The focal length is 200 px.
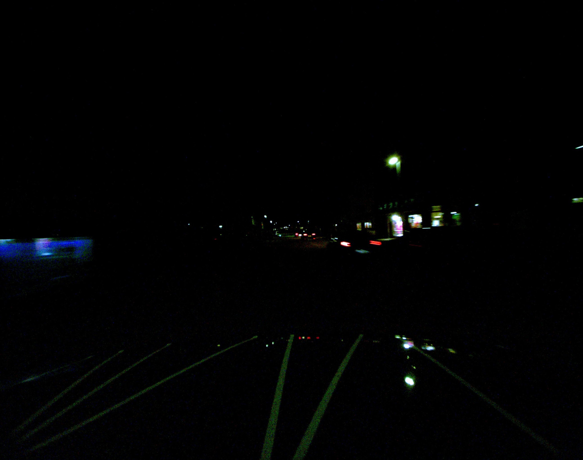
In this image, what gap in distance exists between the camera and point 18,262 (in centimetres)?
489

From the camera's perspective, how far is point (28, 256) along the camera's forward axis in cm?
503

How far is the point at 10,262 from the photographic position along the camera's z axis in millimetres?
4745

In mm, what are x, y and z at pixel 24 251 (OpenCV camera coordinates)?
(-6571, 462, 5024)

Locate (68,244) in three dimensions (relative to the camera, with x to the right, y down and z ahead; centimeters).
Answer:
(-619, 35, 566)

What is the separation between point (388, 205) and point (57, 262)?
25965 mm

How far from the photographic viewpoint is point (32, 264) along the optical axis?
5.12 m

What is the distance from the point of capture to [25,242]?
15.0ft

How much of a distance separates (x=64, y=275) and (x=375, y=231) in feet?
107

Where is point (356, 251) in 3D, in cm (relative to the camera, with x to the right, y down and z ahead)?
(245, 74, 790)

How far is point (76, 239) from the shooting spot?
5.69 meters

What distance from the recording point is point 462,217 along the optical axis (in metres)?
15.9

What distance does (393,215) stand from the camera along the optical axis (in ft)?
76.3

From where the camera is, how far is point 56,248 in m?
5.68
